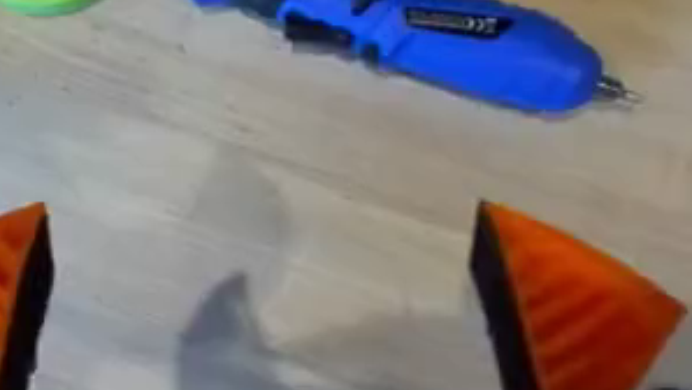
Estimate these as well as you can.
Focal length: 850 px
Tell me the distance from the viewpoint to the surface at (372, 98). Answer in a sentence.
As far as I can tell, the surface at (372, 98) is 0.44 m from the camera.
Let me know the depth of the surface at (544, 184). Answer in a sentence.
Measured from the camera, the surface at (544, 184) is 0.44 m away.
Along the viewing direction, how far away is the screwdriver at (391, 8)? Answer in a sentence.
The distance between the camera and the screwdriver at (391, 8) comes out to 0.40 m.
What is the distance between the screwdriver at (391, 8) and the surface at (26, 38), measured point to point? Answer in a sentence.
From the screwdriver at (391, 8) to the surface at (26, 38) it is 0.19 m.
